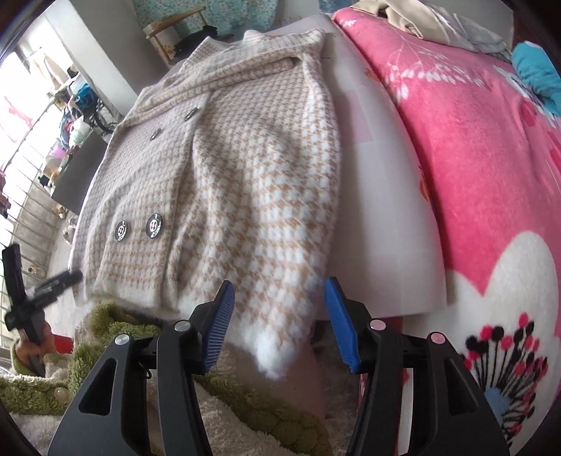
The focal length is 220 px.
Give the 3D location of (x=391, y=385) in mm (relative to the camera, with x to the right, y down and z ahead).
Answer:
(33, 45, 45)

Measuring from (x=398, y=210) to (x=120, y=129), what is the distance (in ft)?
1.774

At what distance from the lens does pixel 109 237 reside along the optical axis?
225 millimetres

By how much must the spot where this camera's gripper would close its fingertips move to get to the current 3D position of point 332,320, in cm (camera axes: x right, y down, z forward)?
(2.5, 0.6, -3.4)

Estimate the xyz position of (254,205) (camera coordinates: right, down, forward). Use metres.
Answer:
(-0.021, -0.023, 0.187)

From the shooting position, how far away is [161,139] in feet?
0.866

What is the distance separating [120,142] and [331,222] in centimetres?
48.0

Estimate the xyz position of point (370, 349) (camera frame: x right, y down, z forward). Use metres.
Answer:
(0.034, 0.043, 0.066)

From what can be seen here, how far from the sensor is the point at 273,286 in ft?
0.496

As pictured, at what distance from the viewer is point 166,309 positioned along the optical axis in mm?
174

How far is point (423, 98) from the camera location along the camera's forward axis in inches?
6.48

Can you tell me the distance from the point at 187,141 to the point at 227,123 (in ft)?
0.182

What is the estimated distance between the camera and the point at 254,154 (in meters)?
0.200

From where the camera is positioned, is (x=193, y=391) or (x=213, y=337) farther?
(x=213, y=337)

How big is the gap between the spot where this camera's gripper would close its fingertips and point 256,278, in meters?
0.037

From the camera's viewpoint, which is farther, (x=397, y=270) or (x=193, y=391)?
(x=397, y=270)

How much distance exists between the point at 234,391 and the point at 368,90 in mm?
339

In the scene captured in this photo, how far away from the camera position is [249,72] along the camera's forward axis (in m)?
0.280

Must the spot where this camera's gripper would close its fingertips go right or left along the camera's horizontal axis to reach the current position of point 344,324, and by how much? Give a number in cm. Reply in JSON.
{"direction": "right", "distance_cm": 2.6}

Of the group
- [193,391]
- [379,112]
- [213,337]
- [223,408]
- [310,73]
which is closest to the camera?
[193,391]

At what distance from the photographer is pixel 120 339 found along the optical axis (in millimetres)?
60

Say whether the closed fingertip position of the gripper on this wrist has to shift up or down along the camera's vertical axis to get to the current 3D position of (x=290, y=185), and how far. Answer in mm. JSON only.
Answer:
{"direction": "up", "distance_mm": 72}

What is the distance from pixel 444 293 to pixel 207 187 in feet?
0.725

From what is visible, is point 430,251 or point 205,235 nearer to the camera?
point 430,251

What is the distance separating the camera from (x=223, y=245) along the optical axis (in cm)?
17.0

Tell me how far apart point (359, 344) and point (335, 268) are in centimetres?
7.9

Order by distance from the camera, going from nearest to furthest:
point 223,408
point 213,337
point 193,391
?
point 193,391
point 213,337
point 223,408
